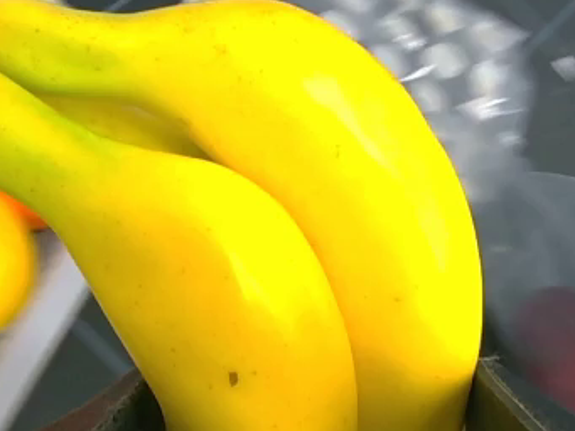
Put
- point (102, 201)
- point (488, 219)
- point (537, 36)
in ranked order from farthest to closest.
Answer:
1. point (537, 36)
2. point (488, 219)
3. point (102, 201)

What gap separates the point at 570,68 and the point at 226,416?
1.664ft

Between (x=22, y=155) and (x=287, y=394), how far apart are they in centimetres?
5.6

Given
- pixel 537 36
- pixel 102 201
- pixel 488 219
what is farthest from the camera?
pixel 537 36

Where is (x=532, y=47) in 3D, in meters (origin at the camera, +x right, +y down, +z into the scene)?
(0.193, -0.132, 0.524)

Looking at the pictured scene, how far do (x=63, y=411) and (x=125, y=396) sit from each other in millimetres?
306

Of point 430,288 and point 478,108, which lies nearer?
point 430,288

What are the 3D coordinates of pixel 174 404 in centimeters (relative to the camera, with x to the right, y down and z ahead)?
(-1.9, 3.2, 11.0)

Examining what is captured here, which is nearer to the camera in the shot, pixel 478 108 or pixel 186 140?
pixel 186 140

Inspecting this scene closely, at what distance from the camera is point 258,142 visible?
4.29 inches

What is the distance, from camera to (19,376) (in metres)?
0.298

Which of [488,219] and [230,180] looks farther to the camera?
[488,219]

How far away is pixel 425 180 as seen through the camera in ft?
0.370

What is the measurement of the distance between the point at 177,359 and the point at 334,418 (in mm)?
28

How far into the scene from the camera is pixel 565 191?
0.498m

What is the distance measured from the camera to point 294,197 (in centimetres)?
11.0

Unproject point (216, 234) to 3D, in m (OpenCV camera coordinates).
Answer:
(-0.011, 0.003, 0.102)

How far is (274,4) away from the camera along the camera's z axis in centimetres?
11.8

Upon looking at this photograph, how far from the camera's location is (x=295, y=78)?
0.108 m

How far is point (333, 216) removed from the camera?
10.9 cm

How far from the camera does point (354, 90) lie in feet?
0.363

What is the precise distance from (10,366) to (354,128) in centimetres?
25.4

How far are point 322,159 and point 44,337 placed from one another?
9.52 inches
